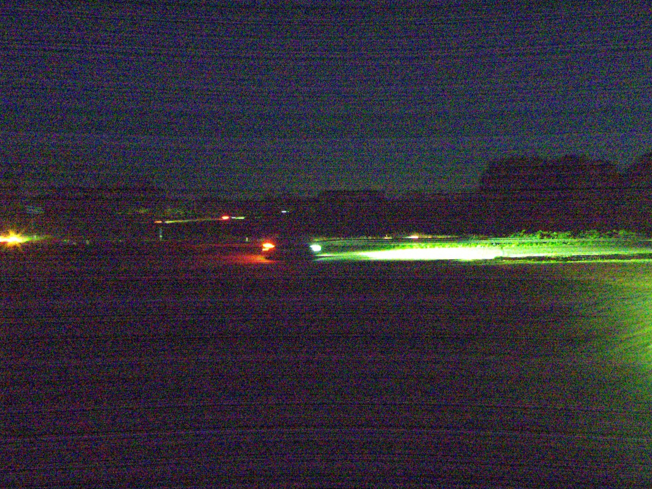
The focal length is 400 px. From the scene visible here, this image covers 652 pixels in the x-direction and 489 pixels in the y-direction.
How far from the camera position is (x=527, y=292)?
45.0 ft

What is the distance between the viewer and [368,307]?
10396mm

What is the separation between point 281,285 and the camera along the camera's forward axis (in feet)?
54.1

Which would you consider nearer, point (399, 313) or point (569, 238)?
point (399, 313)

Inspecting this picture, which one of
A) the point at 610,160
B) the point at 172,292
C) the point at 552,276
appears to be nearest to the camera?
the point at 172,292

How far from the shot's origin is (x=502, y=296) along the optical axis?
12862 millimetres

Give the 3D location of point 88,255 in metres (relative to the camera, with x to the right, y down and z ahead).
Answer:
(-20.57, 0.92, 35.44)

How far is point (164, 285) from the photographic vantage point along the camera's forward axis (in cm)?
1760

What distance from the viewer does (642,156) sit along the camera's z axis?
253 ft

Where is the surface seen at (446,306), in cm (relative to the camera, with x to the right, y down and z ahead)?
(321, 157, 1059)

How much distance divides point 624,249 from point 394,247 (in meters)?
22.9

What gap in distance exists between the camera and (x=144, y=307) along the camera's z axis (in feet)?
38.6

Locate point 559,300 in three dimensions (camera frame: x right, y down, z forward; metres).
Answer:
(6.93, 1.60, 11.71)

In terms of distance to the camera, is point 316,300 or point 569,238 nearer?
point 316,300

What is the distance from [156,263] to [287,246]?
989cm

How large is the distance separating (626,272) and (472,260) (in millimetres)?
10769

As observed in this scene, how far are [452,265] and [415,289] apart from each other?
12.6m

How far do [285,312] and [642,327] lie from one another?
7.62 m

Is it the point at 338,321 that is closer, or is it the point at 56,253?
the point at 338,321

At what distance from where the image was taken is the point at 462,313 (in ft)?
31.0

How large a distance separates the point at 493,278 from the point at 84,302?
16821mm

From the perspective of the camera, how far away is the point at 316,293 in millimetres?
13807

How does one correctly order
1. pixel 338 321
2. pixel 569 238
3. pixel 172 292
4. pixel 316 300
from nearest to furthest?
pixel 338 321
pixel 316 300
pixel 172 292
pixel 569 238
